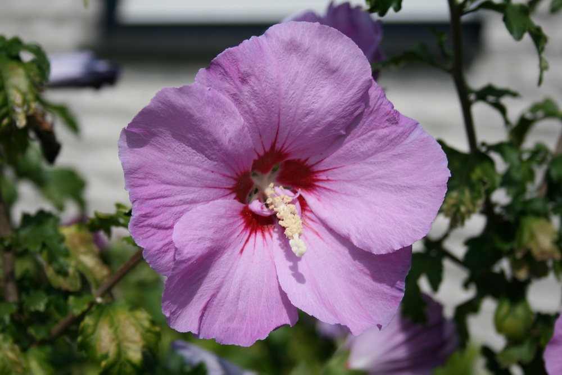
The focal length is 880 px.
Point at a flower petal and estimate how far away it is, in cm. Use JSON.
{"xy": [180, 163], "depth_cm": 24.6}
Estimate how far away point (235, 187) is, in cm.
26.8
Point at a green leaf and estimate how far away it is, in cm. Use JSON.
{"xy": [468, 184], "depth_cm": 29.5}
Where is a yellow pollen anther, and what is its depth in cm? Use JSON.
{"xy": [286, 217], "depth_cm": 26.3}
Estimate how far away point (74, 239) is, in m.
0.307
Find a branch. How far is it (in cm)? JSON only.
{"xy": [97, 293], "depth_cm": 28.4}
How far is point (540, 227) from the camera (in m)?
0.305
